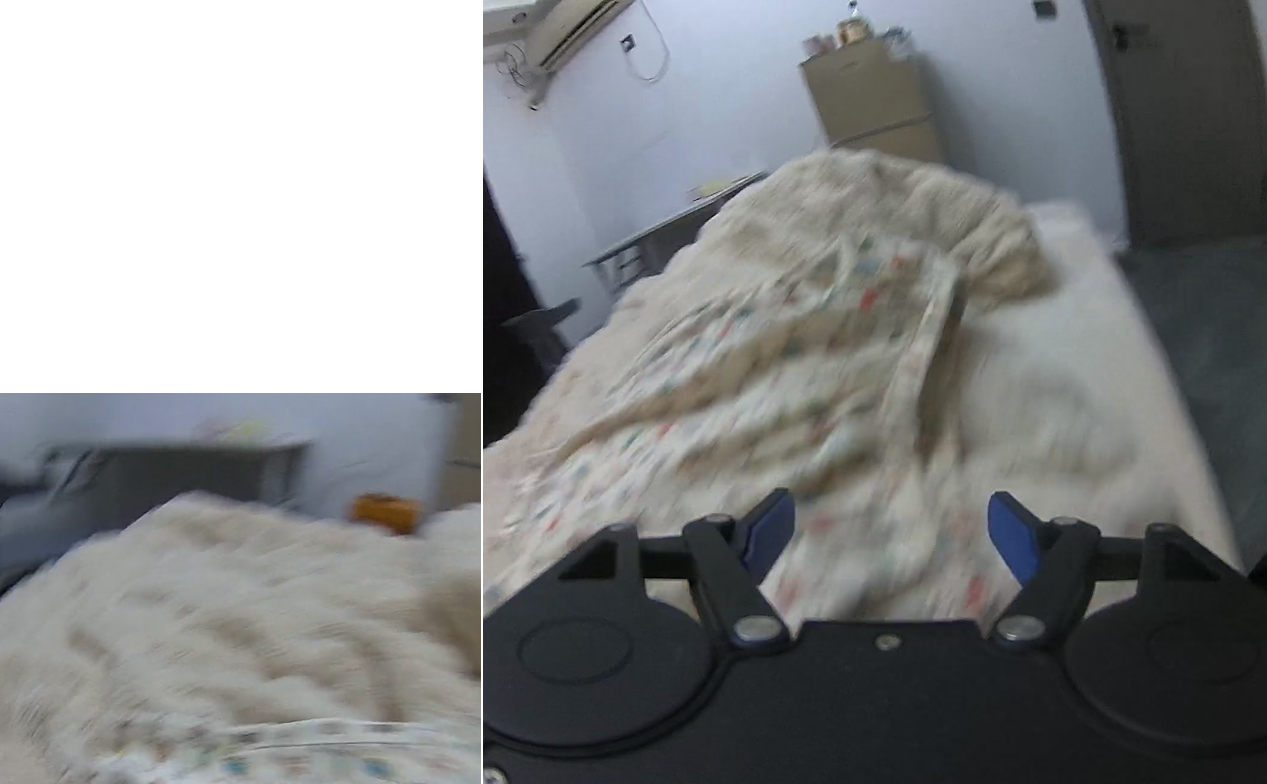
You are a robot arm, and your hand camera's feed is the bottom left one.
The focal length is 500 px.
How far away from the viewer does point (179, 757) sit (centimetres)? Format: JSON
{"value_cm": 36.9}
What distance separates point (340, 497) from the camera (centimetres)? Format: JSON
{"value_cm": 183.0}
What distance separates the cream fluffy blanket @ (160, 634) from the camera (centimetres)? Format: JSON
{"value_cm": 57.7}
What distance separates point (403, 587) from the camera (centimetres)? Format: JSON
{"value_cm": 69.7}
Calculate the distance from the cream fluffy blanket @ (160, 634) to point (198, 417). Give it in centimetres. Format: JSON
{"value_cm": 154.4}
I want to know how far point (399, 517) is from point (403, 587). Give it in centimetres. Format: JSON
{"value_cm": 91.0}
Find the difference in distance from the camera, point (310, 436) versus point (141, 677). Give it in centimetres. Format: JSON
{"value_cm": 135.8}
